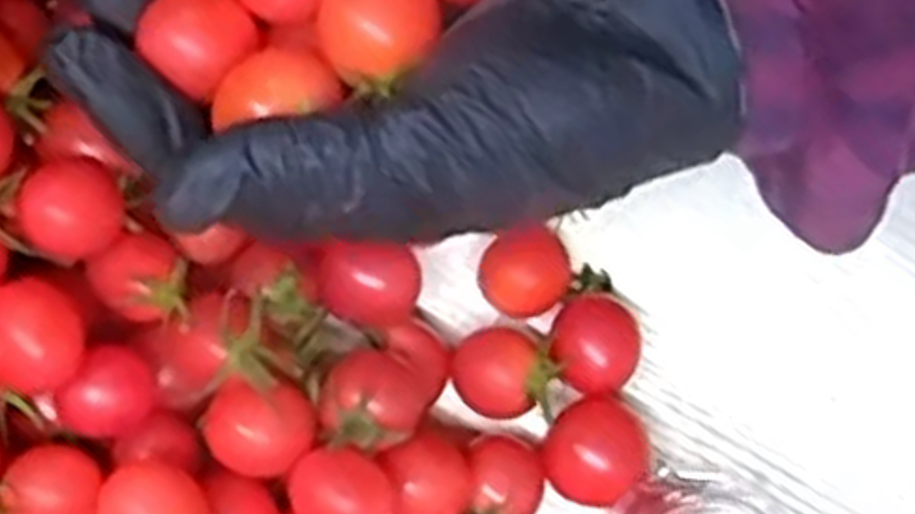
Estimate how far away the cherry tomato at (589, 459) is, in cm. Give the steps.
Endpoints: (597, 396), (597, 508)
Physical size ≈ 3.2 cm
Apparent size = 508 - 396 = 112 px
Focal length ≈ 1350 px
Distance from the camera = focal length × physical size / apparent size = 1350 × 3.2 / 112 = 38.6 cm
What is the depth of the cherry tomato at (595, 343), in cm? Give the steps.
Endpoints: (595, 293), (595, 395)
Physical size ≈ 2.9 cm
Apparent size = 395 - 293 = 102 px
Distance from the camera = focal length × physical size / apparent size = 1350 × 2.9 / 102 = 38.4 cm
